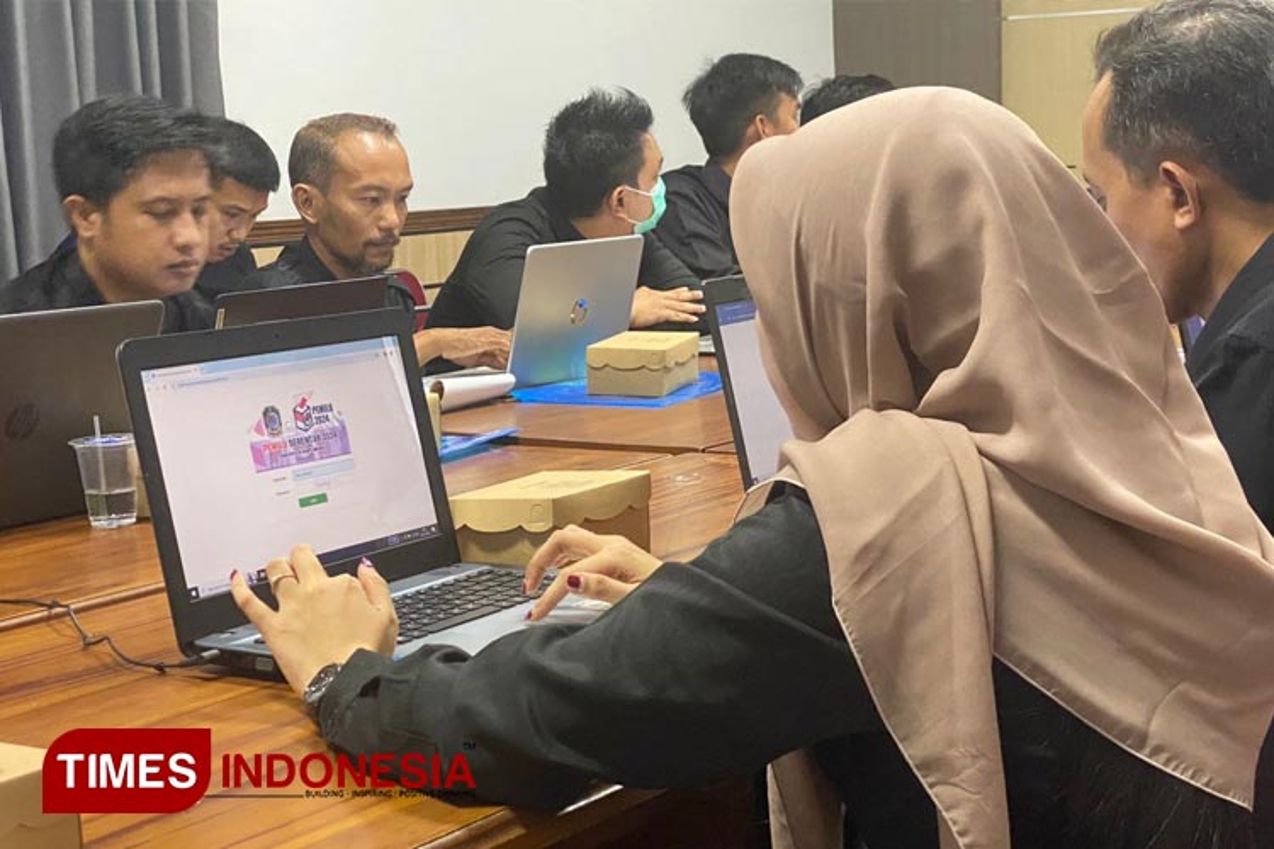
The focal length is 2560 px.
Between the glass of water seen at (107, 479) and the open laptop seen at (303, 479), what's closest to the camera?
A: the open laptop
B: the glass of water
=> A
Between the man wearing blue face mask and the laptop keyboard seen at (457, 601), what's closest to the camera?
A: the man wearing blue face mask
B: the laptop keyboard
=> B
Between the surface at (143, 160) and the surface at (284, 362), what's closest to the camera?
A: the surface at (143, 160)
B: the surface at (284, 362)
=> B
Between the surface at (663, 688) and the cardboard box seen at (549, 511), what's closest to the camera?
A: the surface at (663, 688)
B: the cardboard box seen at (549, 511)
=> A
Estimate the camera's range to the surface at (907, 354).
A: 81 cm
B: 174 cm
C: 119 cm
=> B
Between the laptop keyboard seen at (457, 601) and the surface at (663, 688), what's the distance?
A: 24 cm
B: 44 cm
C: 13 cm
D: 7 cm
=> B
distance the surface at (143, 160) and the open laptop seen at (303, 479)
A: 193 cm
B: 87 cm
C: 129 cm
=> C
